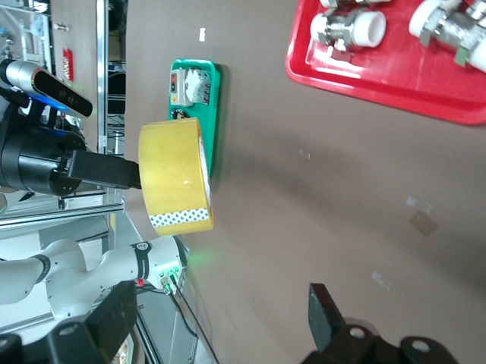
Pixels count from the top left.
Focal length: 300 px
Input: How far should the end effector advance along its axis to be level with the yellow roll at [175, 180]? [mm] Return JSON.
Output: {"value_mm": 139}
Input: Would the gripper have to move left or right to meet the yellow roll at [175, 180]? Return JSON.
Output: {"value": "left"}
